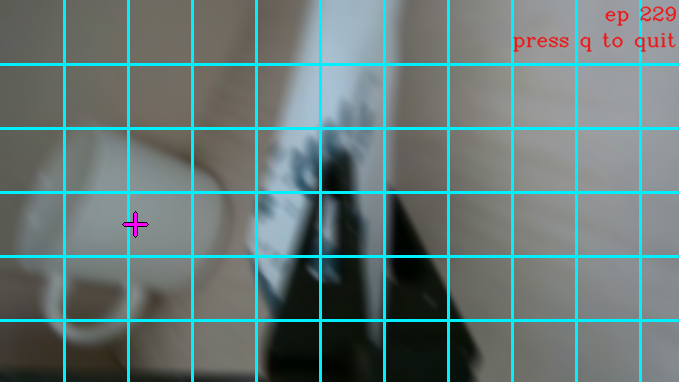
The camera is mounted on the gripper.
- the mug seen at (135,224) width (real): 11.6cm
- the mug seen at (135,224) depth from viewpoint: 22.3cm
